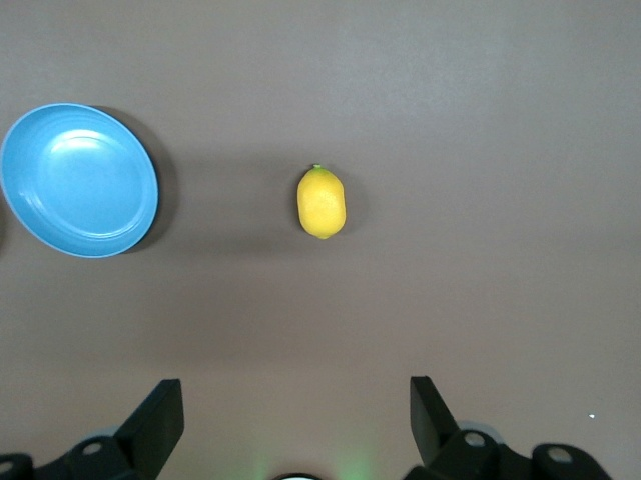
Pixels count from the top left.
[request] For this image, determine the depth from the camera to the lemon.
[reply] Depth: 464 millimeters.
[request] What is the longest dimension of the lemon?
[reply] I'd put the lemon at 90 millimeters.
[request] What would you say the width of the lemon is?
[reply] Something like 59 millimeters.
